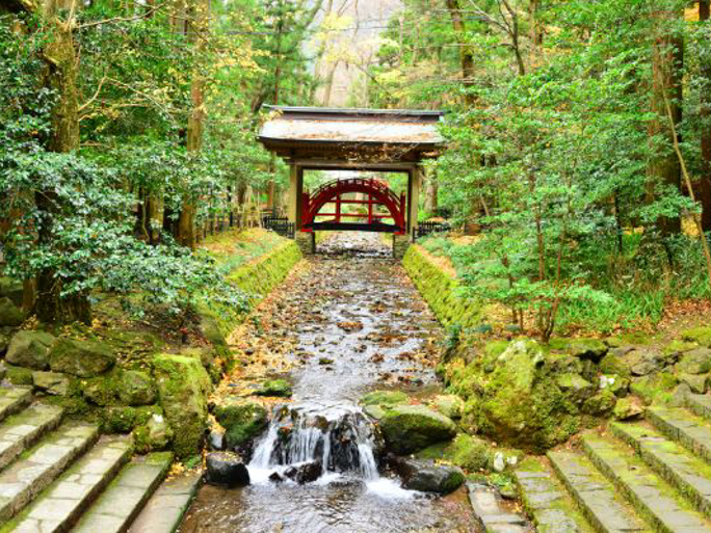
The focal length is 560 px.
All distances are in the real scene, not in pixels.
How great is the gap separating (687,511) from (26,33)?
8205 mm

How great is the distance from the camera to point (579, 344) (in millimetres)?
6867

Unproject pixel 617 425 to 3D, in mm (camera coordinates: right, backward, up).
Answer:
(2807, -6016, -1701)

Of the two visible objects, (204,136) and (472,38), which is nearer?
(472,38)

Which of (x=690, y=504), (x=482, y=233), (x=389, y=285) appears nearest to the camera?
(x=690, y=504)

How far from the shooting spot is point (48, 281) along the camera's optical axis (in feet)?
21.1

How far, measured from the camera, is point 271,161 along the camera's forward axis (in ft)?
85.6

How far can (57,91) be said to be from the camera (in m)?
6.30

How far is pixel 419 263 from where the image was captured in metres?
17.1

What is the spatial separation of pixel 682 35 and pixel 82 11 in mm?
8131

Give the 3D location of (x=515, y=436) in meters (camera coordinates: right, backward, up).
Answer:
(1.79, -6.31, -1.91)

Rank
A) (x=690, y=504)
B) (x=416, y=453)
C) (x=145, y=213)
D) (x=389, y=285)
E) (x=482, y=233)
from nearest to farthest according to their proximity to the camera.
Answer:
1. (x=690, y=504)
2. (x=416, y=453)
3. (x=482, y=233)
4. (x=145, y=213)
5. (x=389, y=285)

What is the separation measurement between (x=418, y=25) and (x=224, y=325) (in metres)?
12.8

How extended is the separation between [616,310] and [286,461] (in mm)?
4666

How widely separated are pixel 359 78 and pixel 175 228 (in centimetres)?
2978

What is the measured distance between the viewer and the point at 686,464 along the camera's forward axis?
4856 mm

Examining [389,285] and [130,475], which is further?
[389,285]

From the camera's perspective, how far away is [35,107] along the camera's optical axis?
19.9ft

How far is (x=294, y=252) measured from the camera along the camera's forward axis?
2063 centimetres

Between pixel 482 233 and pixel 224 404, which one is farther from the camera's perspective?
pixel 482 233

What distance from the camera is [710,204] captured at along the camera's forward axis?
9769 mm

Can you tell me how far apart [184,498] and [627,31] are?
26.4ft

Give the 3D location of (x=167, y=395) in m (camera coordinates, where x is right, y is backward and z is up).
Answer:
(-2.09, -6.23, -1.43)
